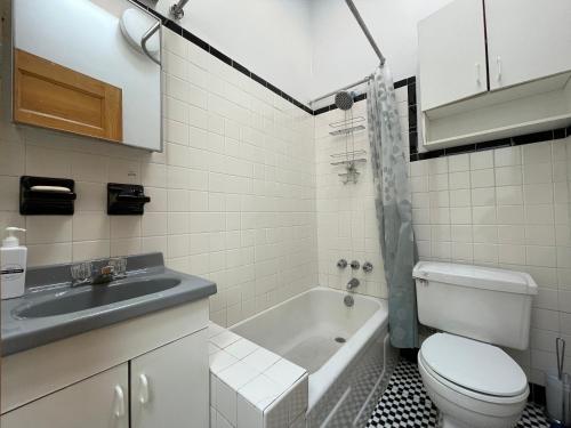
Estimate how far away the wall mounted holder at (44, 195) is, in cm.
91.0
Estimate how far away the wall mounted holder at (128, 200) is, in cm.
109.1
